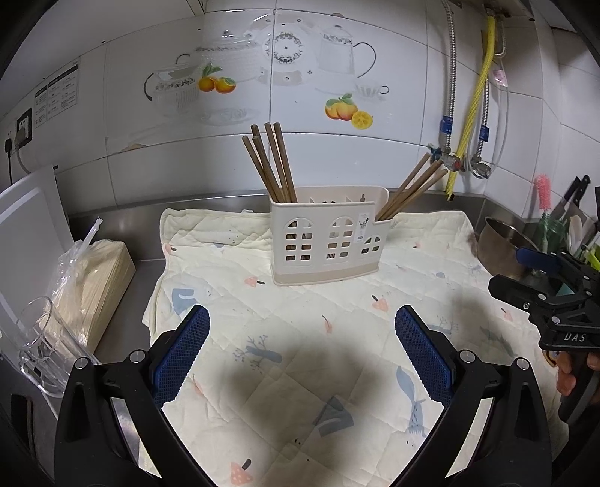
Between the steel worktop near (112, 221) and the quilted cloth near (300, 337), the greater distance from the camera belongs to the steel worktop.
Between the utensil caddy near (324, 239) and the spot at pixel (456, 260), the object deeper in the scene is the spot at pixel (456, 260).
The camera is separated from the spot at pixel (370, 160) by 44.0 centimeters.
